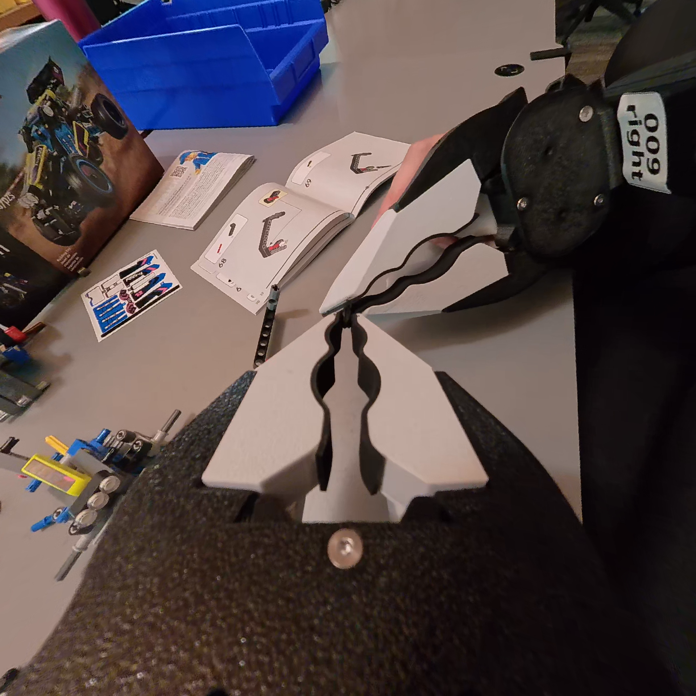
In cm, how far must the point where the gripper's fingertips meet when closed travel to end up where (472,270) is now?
7.2

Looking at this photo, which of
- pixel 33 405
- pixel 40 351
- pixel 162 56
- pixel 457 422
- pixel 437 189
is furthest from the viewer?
pixel 162 56

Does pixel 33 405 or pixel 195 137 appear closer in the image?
pixel 33 405

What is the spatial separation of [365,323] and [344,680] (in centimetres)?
10.1

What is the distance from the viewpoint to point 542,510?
0.195 feet

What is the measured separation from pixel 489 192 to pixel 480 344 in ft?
0.32

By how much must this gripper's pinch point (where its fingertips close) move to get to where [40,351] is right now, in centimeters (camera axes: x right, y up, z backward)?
(-28.0, -1.8, -11.3)

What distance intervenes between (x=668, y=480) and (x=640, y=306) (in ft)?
0.39

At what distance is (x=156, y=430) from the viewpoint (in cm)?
20.9

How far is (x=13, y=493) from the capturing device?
0.20 meters

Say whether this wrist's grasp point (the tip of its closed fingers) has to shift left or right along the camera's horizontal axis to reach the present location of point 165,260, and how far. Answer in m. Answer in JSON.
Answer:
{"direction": "left", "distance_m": 0.189}

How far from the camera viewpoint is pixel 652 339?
0.18 m

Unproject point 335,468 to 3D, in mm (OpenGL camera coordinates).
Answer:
(-7, -73, -177)

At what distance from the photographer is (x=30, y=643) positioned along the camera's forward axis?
0.518 ft

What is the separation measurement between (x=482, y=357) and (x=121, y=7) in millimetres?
5357

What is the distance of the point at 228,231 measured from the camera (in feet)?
0.96

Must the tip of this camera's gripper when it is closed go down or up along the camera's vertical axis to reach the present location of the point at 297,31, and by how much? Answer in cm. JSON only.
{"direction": "up", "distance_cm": 48.0}

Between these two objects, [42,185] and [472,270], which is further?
[42,185]

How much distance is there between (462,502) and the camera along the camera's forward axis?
0.200 ft

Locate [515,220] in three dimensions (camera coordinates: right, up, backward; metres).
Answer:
(0.085, 0.065, -0.149)

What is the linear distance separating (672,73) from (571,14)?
2908mm

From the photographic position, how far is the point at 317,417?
3.15 inches

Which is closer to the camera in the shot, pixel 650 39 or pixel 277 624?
pixel 277 624

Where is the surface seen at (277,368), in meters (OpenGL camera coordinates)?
(-0.024, -0.007, -0.098)

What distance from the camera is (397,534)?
5.2 centimetres

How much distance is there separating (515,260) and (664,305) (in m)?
0.13

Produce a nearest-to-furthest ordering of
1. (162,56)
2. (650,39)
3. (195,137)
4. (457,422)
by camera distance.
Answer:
(457,422) → (650,39) → (162,56) → (195,137)
